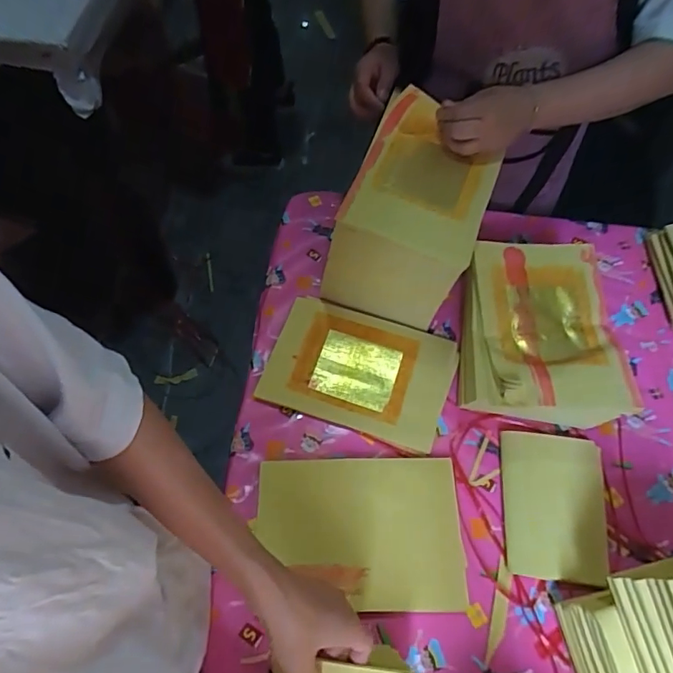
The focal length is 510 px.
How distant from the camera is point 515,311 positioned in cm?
61.9

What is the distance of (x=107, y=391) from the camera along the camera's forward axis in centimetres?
33.9

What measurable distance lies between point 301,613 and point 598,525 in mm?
382

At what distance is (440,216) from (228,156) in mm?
1341

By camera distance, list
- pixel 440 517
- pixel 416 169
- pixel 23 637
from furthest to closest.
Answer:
pixel 416 169 > pixel 440 517 > pixel 23 637

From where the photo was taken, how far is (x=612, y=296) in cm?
73.2

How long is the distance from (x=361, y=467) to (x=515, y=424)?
0.211m

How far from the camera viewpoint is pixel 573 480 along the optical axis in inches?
23.29

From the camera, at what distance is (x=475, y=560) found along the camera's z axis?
0.575m

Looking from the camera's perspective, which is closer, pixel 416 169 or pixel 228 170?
pixel 416 169

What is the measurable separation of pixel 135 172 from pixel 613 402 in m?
1.649

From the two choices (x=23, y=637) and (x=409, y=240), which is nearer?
(x=23, y=637)

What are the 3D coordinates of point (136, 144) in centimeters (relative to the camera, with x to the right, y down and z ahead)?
(-65.3, -62.5, 166.1)

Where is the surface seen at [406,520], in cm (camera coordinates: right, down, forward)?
(7.8, 20.6, 57.0)

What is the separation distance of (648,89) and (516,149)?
0.182 metres

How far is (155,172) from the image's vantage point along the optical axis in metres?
1.728

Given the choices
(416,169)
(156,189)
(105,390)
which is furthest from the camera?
(156,189)

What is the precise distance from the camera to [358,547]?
0.562 meters

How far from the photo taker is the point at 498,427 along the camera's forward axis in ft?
2.116

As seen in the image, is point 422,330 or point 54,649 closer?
point 54,649

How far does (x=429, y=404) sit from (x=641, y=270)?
0.396m

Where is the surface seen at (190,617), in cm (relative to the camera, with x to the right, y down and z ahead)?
(-12.8, 24.8, 44.9)

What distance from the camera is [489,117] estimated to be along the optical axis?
0.622m
